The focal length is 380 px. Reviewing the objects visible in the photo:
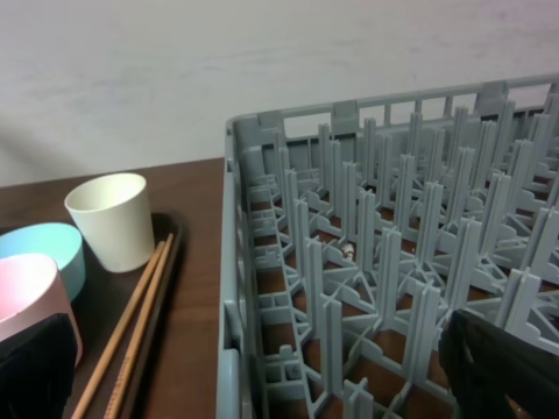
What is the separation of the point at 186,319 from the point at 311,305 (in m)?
0.110

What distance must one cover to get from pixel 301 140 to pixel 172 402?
0.339 meters

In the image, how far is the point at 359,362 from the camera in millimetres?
269

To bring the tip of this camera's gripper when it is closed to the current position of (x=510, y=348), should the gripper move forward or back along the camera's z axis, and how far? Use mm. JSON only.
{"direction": "back", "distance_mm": 18}

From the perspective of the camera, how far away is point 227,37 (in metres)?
0.517

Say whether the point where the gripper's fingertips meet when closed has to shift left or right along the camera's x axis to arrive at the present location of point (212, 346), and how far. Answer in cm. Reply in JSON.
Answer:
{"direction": "left", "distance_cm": 4.6}

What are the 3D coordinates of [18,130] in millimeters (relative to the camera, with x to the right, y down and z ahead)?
(-405, -122, 553)

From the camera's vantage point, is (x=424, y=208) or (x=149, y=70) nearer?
(x=424, y=208)

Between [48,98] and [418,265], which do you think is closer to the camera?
[418,265]

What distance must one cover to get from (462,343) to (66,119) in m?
0.614

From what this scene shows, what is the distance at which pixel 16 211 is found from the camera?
51.5cm

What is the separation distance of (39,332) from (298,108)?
431 millimetres

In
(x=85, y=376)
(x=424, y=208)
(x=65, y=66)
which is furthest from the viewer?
(x=65, y=66)

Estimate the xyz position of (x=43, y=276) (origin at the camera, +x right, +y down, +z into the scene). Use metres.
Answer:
(-0.173, 0.049, 0.264)

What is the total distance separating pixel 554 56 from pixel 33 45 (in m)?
0.744

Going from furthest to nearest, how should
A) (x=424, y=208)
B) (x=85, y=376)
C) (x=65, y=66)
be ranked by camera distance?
(x=65, y=66)
(x=424, y=208)
(x=85, y=376)

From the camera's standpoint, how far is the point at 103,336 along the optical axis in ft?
1.000

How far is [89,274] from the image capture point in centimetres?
37.3

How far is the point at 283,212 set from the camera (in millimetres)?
435

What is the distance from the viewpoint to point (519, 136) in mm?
494

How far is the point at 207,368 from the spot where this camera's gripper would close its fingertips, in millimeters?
204

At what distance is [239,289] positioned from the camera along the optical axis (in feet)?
0.694

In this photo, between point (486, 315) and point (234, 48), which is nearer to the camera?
point (486, 315)

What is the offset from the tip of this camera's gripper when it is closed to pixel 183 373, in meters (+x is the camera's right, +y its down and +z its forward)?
(-0.064, 0.086, 0.178)

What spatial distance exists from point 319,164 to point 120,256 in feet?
0.867

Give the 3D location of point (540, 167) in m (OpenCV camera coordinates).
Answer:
(0.306, -0.050, 0.464)

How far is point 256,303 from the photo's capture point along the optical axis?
0.303 meters
